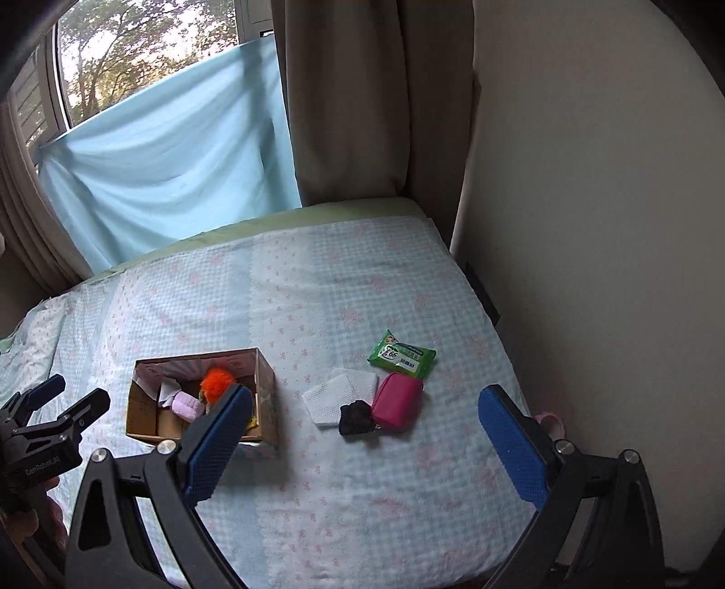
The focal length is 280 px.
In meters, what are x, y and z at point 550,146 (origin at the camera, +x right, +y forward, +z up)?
(0.393, 0.407, 0.338)

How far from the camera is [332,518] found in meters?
0.361

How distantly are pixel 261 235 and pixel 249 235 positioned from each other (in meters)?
0.047

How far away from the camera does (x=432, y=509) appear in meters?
0.357

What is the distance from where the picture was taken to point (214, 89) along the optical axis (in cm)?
62.9

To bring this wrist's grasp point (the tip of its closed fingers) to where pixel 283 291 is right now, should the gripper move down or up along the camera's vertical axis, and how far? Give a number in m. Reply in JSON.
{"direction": "up", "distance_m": 0.076}

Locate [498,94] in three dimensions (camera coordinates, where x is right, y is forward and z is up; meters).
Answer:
(0.348, 0.490, 0.546)

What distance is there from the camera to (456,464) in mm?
401

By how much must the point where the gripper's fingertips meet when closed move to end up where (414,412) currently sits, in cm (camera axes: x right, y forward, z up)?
(9.3, 34.0, -14.9)

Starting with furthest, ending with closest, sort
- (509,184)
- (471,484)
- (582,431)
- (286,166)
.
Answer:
(286,166) → (509,184) → (582,431) → (471,484)

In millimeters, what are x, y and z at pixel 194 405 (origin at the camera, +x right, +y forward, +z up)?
(-330, 453, -191)

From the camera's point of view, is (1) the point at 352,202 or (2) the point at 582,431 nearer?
(2) the point at 582,431

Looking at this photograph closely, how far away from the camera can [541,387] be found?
0.590m

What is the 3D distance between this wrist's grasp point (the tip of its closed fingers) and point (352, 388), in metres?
0.391

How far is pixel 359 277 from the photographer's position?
0.667 metres

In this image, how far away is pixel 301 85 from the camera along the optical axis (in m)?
0.565

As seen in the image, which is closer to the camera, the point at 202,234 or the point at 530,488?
the point at 530,488

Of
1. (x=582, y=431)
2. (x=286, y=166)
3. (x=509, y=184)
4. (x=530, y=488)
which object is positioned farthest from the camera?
(x=286, y=166)

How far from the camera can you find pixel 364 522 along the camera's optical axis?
35.4 cm

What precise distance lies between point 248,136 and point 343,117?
0.405m

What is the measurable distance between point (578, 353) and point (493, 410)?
54.1 cm

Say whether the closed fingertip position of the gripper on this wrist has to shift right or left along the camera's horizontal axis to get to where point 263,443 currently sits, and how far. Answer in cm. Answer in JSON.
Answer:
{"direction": "left", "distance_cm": 15.6}

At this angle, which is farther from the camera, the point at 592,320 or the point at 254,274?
the point at 254,274

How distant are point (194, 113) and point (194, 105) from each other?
0.033 metres

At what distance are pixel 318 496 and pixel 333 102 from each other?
91.9cm

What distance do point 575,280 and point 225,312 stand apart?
31.21 inches

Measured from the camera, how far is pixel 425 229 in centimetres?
75.8
